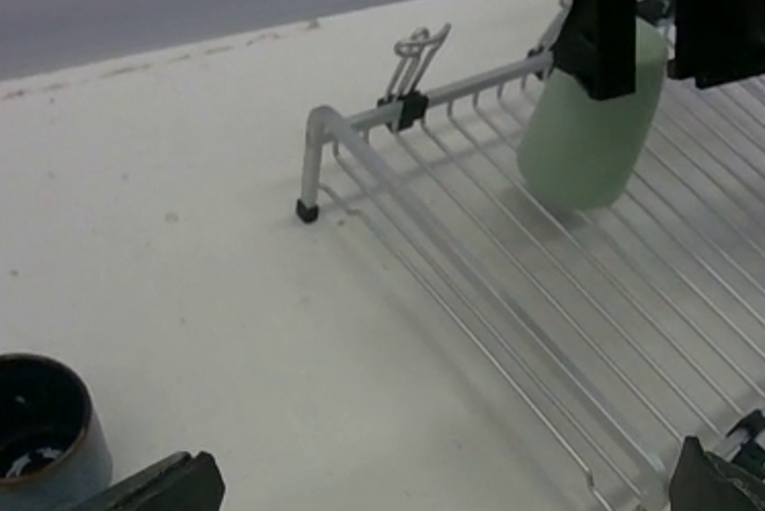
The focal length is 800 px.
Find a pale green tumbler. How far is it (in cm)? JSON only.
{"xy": [581, 144], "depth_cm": 49.4}
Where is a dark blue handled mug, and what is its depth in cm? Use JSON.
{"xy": [11, 434], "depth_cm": 37.5}
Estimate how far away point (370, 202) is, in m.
0.56
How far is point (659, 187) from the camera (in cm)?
63.7
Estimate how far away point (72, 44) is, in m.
0.59
